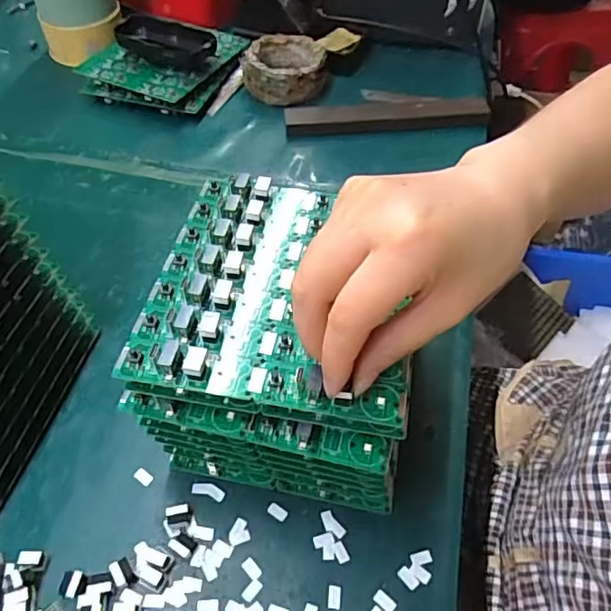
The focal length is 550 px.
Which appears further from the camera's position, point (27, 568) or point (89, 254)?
point (89, 254)

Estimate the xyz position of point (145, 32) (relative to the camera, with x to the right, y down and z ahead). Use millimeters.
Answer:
(-178, -304, 612)

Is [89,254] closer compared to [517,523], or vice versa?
[517,523]

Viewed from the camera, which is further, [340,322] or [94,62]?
[94,62]

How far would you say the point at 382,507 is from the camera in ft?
1.06

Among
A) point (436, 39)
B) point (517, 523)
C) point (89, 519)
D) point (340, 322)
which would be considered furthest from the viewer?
point (436, 39)

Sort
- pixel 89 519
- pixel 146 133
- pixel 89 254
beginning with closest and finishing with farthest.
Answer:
pixel 89 519
pixel 89 254
pixel 146 133

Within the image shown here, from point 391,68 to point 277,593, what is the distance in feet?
1.92

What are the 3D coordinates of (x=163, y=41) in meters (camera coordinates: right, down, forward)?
(-0.159, -0.295, 0.612)

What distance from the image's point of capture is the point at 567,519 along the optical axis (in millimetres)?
244

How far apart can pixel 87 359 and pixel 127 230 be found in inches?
5.18

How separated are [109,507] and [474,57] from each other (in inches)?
24.19

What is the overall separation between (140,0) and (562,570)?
76.3 cm

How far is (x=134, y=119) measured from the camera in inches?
22.87

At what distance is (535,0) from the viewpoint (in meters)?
1.27

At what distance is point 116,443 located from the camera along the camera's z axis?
0.35 metres

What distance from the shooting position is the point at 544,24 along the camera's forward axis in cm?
132.9

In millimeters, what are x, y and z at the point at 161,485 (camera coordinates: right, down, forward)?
(-87, 109, 336)

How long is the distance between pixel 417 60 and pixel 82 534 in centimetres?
61.0

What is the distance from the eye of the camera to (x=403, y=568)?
11.99 inches

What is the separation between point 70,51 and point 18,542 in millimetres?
543

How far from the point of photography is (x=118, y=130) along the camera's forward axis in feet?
1.86

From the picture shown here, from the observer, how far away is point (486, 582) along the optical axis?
1.266 ft
